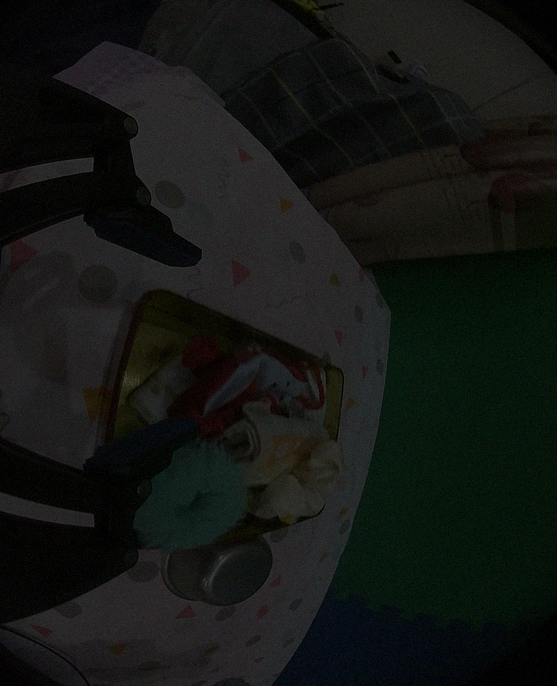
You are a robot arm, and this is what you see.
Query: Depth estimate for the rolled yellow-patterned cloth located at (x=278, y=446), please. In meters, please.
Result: 0.166 meters
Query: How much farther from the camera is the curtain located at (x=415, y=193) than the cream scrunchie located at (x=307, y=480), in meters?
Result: 0.159 meters
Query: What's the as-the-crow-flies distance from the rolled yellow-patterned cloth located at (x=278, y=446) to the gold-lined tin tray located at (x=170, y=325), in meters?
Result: 0.125 meters
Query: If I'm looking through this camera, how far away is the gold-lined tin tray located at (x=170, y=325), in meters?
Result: 0.205 meters
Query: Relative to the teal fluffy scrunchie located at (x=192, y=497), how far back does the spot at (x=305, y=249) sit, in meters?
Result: 0.208 meters
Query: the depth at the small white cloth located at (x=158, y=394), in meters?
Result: 0.171 meters
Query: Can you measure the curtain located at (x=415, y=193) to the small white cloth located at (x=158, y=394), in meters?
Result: 0.473 meters
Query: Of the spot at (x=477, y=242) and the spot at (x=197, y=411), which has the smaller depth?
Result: The spot at (x=197, y=411)
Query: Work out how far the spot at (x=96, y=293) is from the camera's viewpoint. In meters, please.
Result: 0.164 meters
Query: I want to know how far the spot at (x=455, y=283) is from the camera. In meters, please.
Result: 0.485 meters
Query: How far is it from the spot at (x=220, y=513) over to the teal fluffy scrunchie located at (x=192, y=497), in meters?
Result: 0.023 meters
